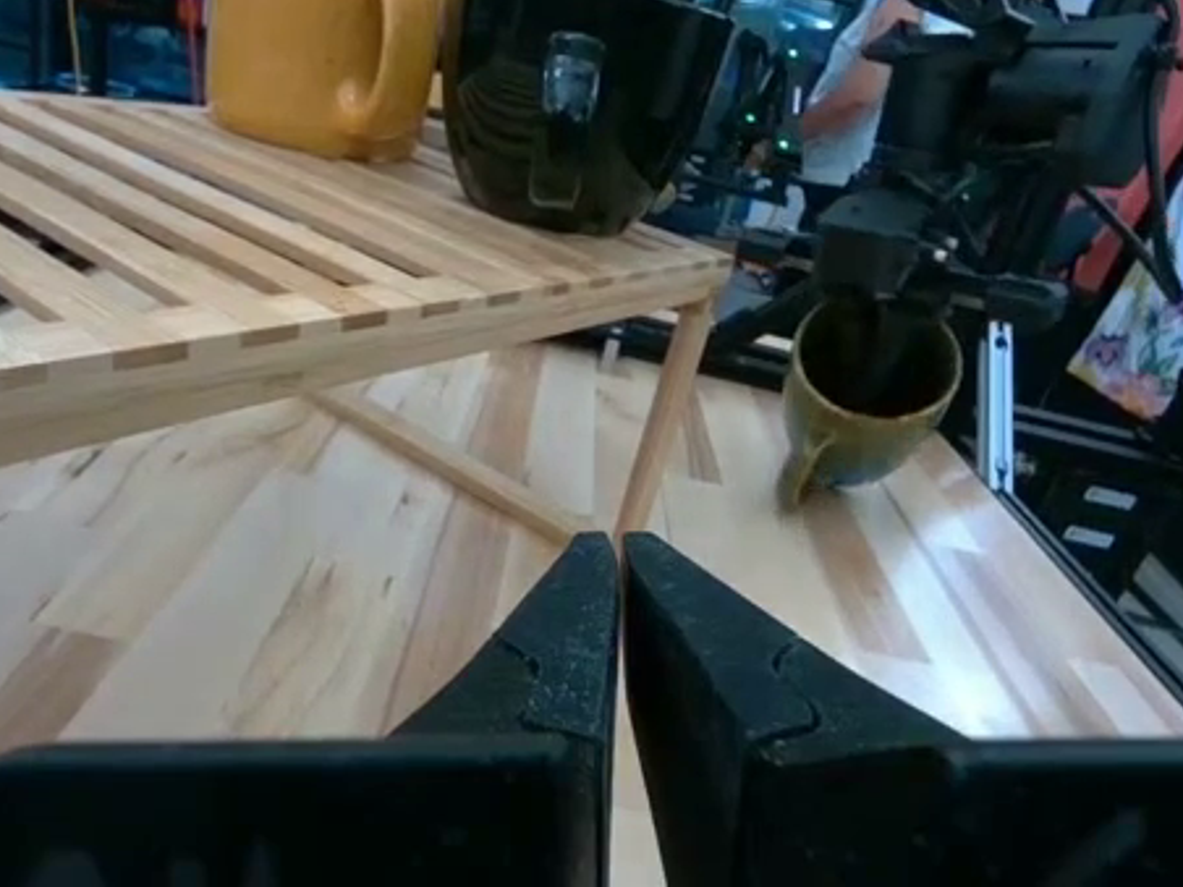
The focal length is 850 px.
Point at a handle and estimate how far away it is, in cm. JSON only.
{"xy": [574, 58], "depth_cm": 28.9}
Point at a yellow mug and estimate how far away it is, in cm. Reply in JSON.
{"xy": [325, 9], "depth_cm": 34.0}
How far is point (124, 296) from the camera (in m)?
0.178
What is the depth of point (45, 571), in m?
0.345
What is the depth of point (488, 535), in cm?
44.7
